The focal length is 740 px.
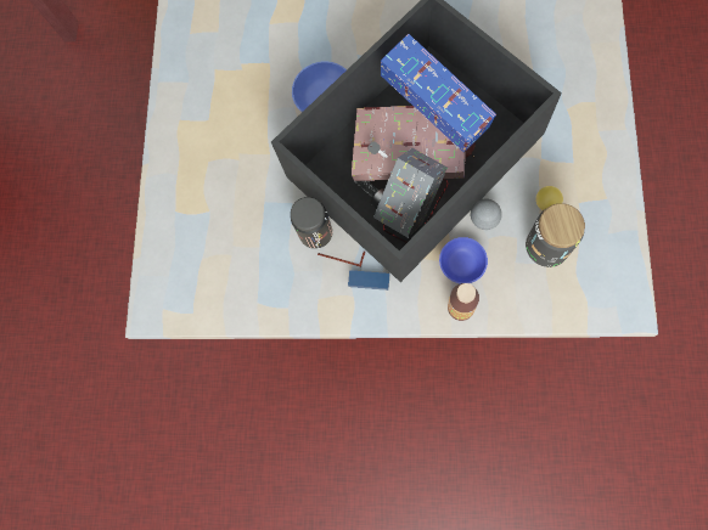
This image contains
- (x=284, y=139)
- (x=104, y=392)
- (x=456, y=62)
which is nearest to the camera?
(x=284, y=139)

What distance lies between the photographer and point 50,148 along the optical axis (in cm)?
227.8

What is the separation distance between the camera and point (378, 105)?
142.9 cm

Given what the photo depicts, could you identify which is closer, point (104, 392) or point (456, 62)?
point (456, 62)

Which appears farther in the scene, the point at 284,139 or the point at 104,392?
the point at 104,392

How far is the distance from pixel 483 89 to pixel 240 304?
2.038 ft

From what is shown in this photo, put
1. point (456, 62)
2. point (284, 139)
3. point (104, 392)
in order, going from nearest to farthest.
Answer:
point (284, 139), point (456, 62), point (104, 392)

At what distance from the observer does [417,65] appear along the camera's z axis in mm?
1232

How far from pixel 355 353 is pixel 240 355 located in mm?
323

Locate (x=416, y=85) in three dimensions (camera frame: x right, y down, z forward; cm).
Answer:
(10.5, -30.2, 122.8)

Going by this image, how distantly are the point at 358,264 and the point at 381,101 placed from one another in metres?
0.33

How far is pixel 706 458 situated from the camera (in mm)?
1927

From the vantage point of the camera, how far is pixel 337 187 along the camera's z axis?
4.574 feet

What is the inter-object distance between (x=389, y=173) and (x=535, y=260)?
305 mm

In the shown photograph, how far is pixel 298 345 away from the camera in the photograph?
2076 millimetres

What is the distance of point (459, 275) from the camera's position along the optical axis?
4.381 feet

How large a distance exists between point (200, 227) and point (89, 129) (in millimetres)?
1089

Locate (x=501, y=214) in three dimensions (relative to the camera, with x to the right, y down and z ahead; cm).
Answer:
(26.7, -9.1, 132.6)

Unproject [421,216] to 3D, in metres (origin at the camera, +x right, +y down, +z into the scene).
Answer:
(0.120, -0.086, 1.311)

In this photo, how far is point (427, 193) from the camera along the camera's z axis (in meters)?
1.25

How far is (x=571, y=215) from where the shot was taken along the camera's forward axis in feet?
3.96

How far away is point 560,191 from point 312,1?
0.64 m
